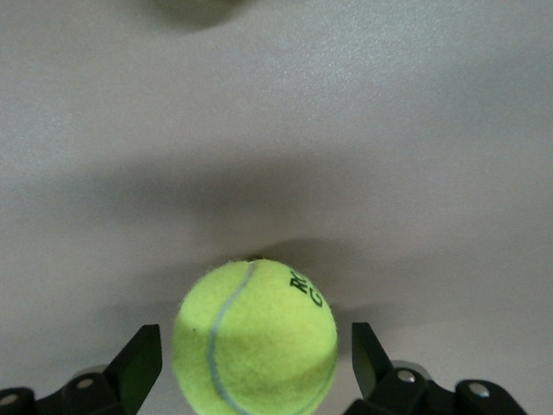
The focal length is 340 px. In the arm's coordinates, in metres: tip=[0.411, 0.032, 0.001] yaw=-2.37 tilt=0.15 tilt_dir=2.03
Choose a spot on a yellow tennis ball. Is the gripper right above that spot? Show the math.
Yellow tennis ball: at (256, 337)
Spot straight below the gripper: (258, 321)
Gap right in the image ~ 0.005 m
Gap up in the image ~ 0.028 m, after correcting for the viewing angle (in raw pixels, the point is below the landing spot)
Image right, in the arm's axes = (cos(yaw), sin(yaw)) = (cos(-2.37), sin(-2.37)) = (-0.717, -0.697)
Image up, in the arm's axes = (-sin(yaw), cos(yaw)) = (0.697, -0.717)
Move = gap right * image right + gap up * image up = 0.005 * (-0.717, -0.697) + 0.028 * (0.697, -0.717) = (0.016, -0.024) m
Target = tip + move = (0.411, 0.032) + (0.016, -0.024) = (0.427, 0.008) m
Distance to move = sqrt(0.016**2 + (-0.024)**2) = 0.029 m
Lined up (within 0.02 m)? 0.029 >= 0.02, so no
